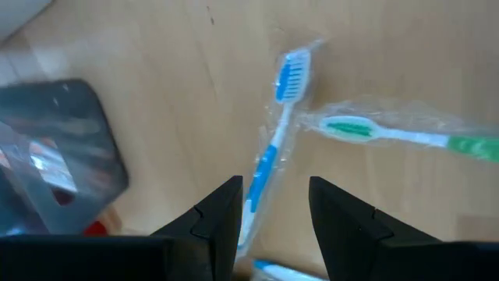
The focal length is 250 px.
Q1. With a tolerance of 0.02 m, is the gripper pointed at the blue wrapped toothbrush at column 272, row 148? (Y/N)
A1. Y

